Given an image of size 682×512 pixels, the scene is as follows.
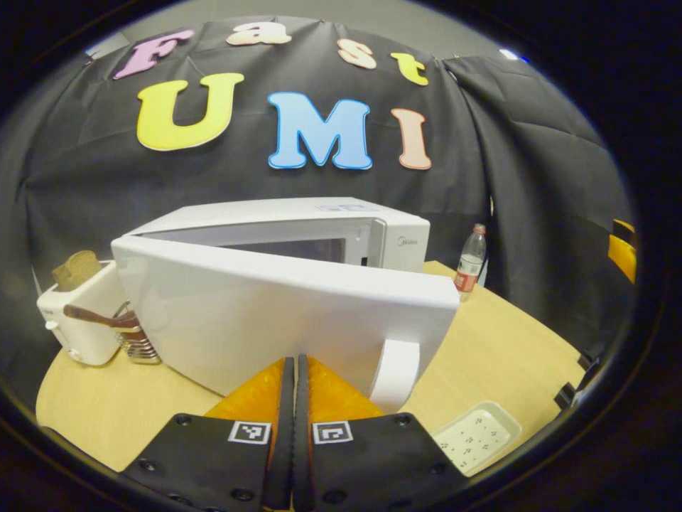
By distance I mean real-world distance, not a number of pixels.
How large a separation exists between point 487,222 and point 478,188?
0.626ft

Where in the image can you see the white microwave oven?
(340,227)

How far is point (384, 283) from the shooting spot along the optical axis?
123mm

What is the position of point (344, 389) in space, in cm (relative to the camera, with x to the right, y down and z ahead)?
(0.5, 7.7, 9.9)

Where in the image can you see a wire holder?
[138,341]

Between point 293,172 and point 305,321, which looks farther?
point 293,172

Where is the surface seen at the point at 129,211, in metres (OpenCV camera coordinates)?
(-0.604, -0.157, 0.434)

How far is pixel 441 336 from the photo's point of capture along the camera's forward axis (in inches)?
4.63

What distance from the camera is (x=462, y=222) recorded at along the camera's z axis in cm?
90.7

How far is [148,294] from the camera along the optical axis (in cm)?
17.4

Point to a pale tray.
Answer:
(475, 441)

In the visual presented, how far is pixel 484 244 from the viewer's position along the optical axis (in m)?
0.511

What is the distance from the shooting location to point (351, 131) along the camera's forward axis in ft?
2.213

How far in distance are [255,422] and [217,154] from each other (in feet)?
2.320

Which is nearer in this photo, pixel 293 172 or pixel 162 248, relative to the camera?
pixel 162 248

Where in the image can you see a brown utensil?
(91,316)

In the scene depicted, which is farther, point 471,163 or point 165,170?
point 471,163

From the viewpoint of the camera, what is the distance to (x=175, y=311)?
0.552 ft

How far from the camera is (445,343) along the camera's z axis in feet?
1.355

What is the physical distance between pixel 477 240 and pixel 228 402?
59.8 centimetres

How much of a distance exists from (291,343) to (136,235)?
24.5cm
